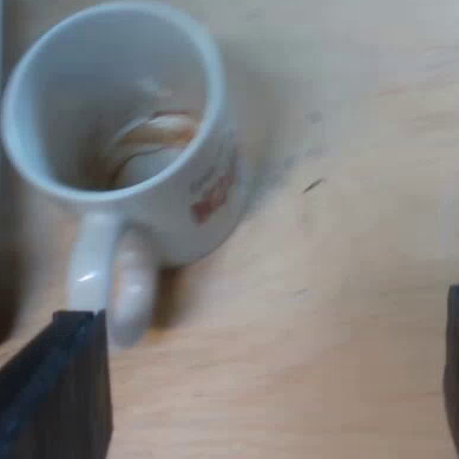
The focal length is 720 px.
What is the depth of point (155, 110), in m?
0.360
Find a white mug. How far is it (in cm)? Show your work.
Pixel: (122, 60)
Opposite edges: (77, 14), (178, 263)
Size in pixels = √((178 - 77)² + (263 - 14)²) = 269 px
True size ≈ 11.8 cm
Depth = focal length × true size / size in pixels = 720 × 11.8 / 269 = 31.6 cm
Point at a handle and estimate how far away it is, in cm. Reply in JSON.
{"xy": [113, 267], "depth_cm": 26.5}
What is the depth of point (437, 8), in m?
0.380
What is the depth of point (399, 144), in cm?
35.6
